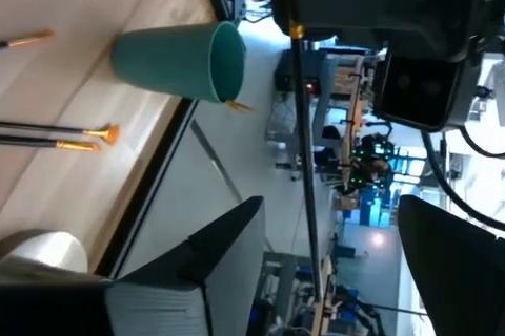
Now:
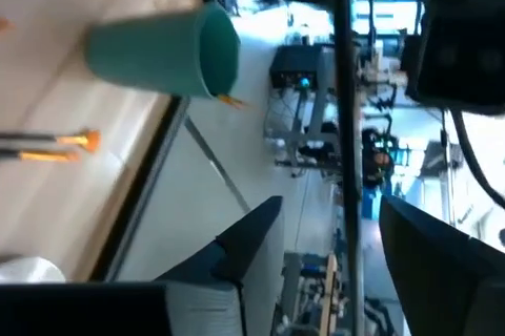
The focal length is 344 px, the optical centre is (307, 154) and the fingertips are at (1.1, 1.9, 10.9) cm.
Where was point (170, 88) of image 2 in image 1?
[183, 92]
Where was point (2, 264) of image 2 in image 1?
[34, 238]
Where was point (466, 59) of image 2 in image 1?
[416, 86]
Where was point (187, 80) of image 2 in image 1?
[199, 85]
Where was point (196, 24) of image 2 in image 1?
[209, 39]
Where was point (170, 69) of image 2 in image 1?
[184, 75]
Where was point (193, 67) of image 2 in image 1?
[204, 75]
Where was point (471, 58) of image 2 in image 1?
[420, 85]
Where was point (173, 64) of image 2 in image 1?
[186, 70]
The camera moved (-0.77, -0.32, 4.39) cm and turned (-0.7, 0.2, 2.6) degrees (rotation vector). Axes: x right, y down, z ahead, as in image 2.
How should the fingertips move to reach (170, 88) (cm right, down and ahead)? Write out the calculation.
Match in image 1: (183, 92)
Lens distortion: small
Without the rotation = (183, 92) rotated by (0.7, -0.2, -2.6) degrees = (179, 93)
Shift in x = 179 - 170 = 9 px, too small to triangulate
Depth by eye ~ 30.8 cm
Right of the camera = (x - centre x) * depth / focal length = (170 - 307) * 30.8 / 344 = -12.3 cm
Down from the camera = (y - centre y) * depth / focal length = (88 - 154) * 30.8 / 344 = -5.9 cm
From the fingertips = (right, down, depth) - fingertips = (-12.3, -5.9, 30.8) - (1.1, 1.9, 10.9) = (-13.4, -7.8, 19.9) cm
Would closing now pinch that exact spot? no
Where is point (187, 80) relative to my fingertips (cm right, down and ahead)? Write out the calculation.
Match in image 1: (199, 85)
Lens distortion: small
Without the rotation = (199, 85) rotated by (0.7, -0.2, -2.6) degrees = (194, 86)
Shift in x = 194 - 187 = 7 px, too small to triangulate
Depth by eye ~ 29.0 cm
Right of the camera = (x - centre x) * depth / focal length = (187 - 307) * 29.0 / 344 = -10.1 cm
Down from the camera = (y - centre y) * depth / focal length = (80 - 154) * 29.0 / 344 = -6.2 cm
From the fingertips = (right, down, depth) - fingertips = (-10.1, -6.2, 29.0) - (1.1, 1.9, 10.9) = (-11.2, -8.1, 18.1) cm
Would closing now pinch that exact spot? no
